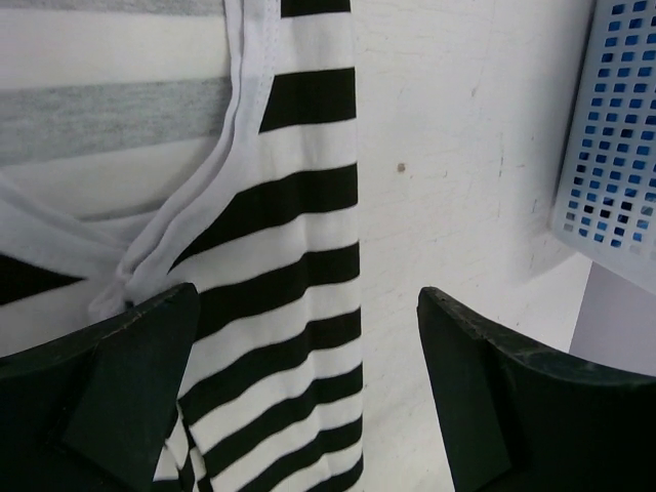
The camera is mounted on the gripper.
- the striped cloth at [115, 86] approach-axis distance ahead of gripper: 3.3 centimetres
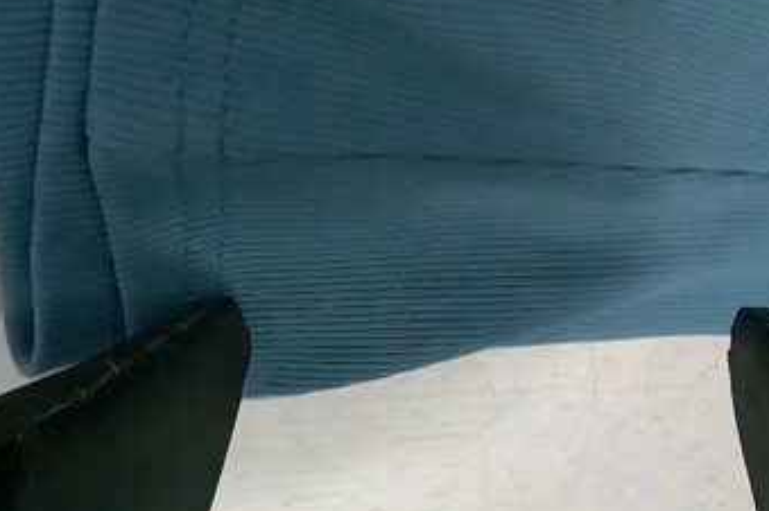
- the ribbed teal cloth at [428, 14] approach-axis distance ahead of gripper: 2.4 centimetres
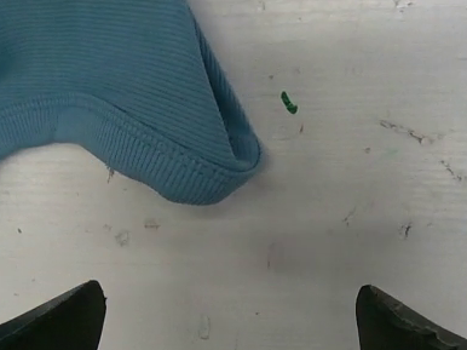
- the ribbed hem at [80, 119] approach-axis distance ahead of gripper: 6.2 centimetres
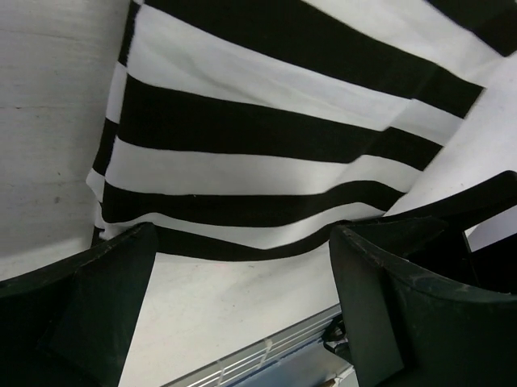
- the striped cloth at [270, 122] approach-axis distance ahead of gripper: 2.4 centimetres
